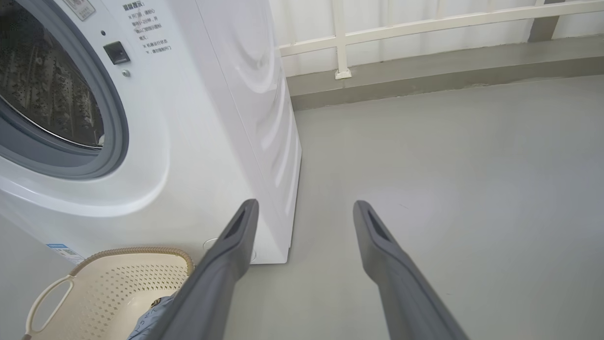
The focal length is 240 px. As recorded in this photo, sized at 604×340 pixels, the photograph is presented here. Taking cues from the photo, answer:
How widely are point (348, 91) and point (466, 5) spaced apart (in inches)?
23.81

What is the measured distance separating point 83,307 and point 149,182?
339mm

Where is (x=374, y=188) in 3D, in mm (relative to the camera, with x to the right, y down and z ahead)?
(207, 51, 683)

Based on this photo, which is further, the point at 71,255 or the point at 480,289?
the point at 71,255

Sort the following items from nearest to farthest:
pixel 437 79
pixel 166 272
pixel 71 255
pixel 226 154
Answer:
pixel 226 154, pixel 166 272, pixel 71 255, pixel 437 79

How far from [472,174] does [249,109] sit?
62.0cm

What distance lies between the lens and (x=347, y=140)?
2.929 ft

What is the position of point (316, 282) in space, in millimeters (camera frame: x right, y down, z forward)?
(32, 239, 497)

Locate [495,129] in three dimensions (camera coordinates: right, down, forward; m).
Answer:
(0.630, -0.132, 0.783)

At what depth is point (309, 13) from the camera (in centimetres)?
110.7

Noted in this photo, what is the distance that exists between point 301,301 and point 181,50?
0.465 meters

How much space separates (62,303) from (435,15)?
1.533 metres

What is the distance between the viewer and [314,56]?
4.027ft

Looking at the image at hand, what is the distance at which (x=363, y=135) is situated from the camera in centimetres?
89.9

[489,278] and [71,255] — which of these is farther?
[71,255]

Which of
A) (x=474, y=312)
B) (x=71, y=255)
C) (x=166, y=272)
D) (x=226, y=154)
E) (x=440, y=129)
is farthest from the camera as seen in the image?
(x=440, y=129)

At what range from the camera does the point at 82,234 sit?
1.620 ft

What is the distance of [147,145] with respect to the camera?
1.153ft

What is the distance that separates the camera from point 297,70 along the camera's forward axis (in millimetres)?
1276

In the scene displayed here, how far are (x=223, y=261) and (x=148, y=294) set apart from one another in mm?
634

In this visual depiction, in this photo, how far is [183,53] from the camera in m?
0.252

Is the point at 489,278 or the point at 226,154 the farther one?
the point at 489,278

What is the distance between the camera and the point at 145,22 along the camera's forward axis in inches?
9.27
